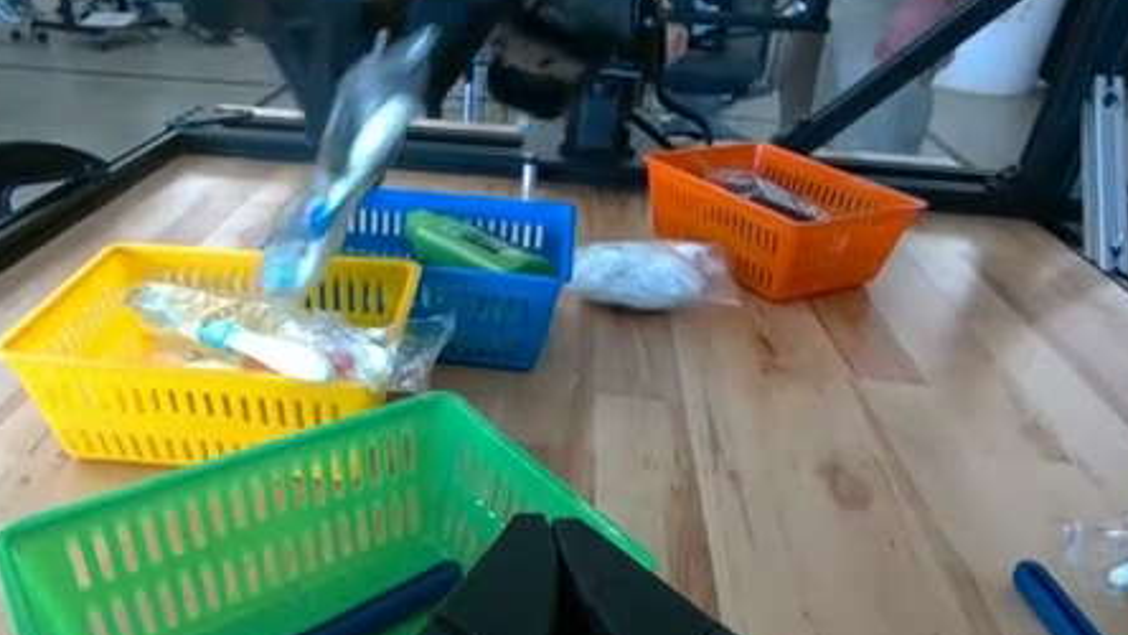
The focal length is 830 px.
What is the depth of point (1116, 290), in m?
0.557
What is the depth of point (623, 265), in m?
0.494
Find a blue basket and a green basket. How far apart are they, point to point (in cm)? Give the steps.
Blue basket: at (504, 303), depth ~ 40.3 cm
Green basket: at (176, 572), depth ~ 25.8 cm
Gap in the image plane ~ 15.2 cm
Depth gap = 40.3 - 25.8 = 14.5 cm
Straight-line distance = sqrt(gap in the image plane**2 + depth gap**2) = sqrt(15.2**2 + 14.5**2) = 21.0 cm
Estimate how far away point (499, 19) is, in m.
0.286
